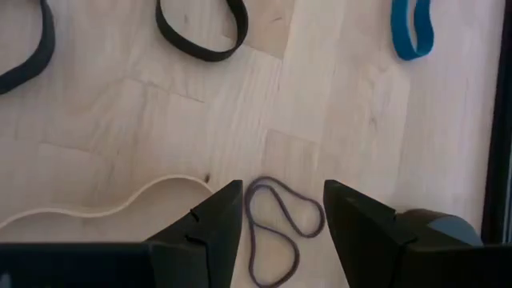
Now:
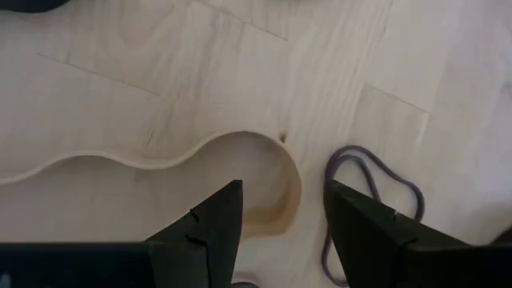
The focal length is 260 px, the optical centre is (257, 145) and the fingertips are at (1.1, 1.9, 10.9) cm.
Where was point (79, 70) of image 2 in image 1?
[29, 141]
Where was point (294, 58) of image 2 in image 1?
[210, 115]
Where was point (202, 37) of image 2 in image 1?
[135, 106]
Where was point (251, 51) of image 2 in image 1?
[176, 113]
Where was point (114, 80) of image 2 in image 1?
[60, 147]
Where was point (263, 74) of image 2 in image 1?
[187, 130]
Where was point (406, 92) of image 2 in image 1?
[300, 131]
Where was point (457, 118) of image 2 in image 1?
[340, 146]
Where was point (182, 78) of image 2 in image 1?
[119, 139]
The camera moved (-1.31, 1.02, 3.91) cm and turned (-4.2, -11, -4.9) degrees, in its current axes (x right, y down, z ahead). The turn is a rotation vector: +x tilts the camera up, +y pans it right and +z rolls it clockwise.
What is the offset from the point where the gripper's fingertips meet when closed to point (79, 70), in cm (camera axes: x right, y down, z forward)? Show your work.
Match in image 1: (29, 141)
Lens distortion: small
Without the rotation = (29, 141) rotated by (4.2, 11, 4.9) degrees = (106, 108)
Disparity in y = 108 - 70 = 38 px
Pixels from centre = 108 - 145 = -37 px
Depth = (focal length · move down - pixels from centre · move ahead) / disparity = (260 · 1.02 - (-37) · 3.91) / 38 = (265.2 - (-144.67)) / 38 = 409.87 / 38 = 10.8 cm
Right of the camera = (x - centre x) · depth / focal length = (79 - 257) · 10.8 / 260 = -7.4 cm
Down from the camera = (y - centre y) · depth / focal length = (70 - 145) · 10.8 / 260 = -3.1 cm
Offset = (right, down, depth) - fingertips = (-7.4, -3.1, 10.8) - (1.1, 1.9, 10.9) = (-8.5, -5.0, -0.1) cm
Is that point where the fingertips would close? no
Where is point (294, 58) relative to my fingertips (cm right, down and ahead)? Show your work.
Match in image 1: (210, 115)
Lens distortion: small
Without the rotation = (210, 115) rotated by (4.2, 11, 4.9) degrees = (264, 94)
Disparity in y = 94 - 58 = 36 px
Pixels from centre = 94 - 145 = -51 px
Depth = (focal length · move down - pixels from centre · move ahead) / disparity = (260 · 1.02 - (-51) · 3.91) / 36 = (265.2 - (-199.41)) / 36 = 464.61 / 36 = 12.9 cm
Right of the camera = (x - centre x) · depth / focal length = (294 - 257) · 12.9 / 260 = 1.8 cm
Down from the camera = (y - centre y) · depth / focal length = (58 - 145) · 12.9 / 260 = -4.3 cm
Offset = (right, down, depth) - fingertips = (1.8, -4.3, 12.9) - (1.1, 1.9, 10.9) = (0.7, -6.2, 2.0) cm
Is that point where the fingertips would close? no
